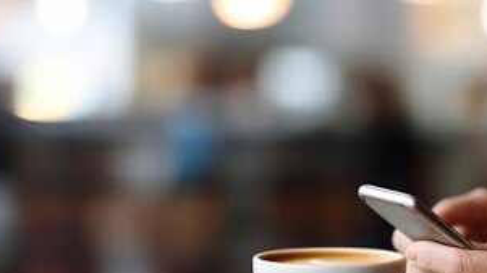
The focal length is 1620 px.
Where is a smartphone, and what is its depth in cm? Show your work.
Pixel: (411, 217)
Edge pixels: (359, 188), (474, 247)
Size in pixels = √((474 - 359)² + (247 - 188)²) = 129 px
Physical size ≈ 8.9 cm
Depth = focal length · physical size / size in pixels = 1620 · 8.9 / 129 = 111.8 cm
